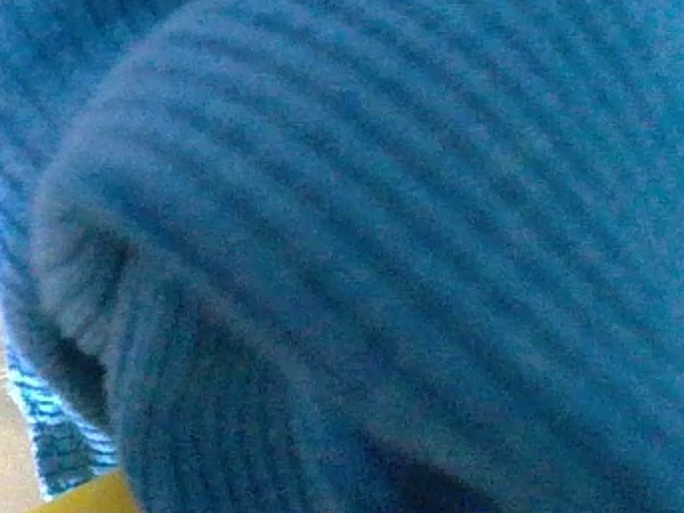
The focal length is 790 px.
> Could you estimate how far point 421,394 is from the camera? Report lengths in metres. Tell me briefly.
It's about 0.050 meters away.
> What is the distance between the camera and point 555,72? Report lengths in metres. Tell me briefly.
It's roughly 0.054 meters from the lens.
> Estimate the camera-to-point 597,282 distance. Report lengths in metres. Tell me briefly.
0.054 meters or so.
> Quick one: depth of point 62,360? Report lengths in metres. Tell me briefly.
Somewhere near 0.061 meters.
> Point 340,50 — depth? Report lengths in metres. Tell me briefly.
0.050 meters from the camera.
